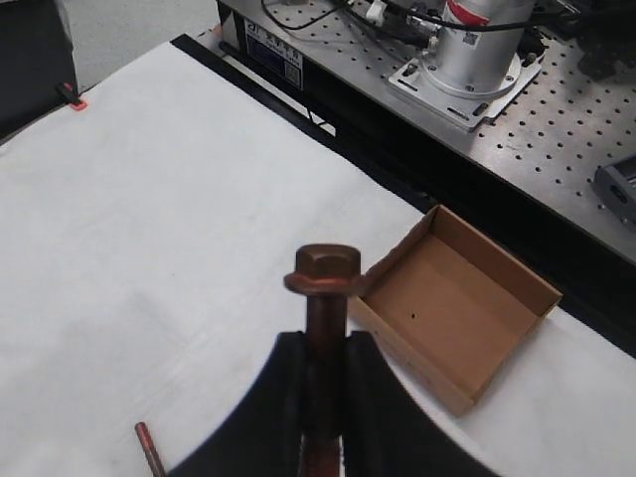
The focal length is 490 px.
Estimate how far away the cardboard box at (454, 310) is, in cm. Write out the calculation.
Physical size: about 15.4 cm
Opposite edges: (387, 255), (509, 355)
Apparent size = sqrt((509 - 387)^2 + (355 - 255)^2) = 158 px
Distance = focal length * physical size / apparent size = 490 * 15.4 / 158 = 47.8 cm
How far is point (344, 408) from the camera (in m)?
0.103
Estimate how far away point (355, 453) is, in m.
0.089
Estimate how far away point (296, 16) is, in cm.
67.9
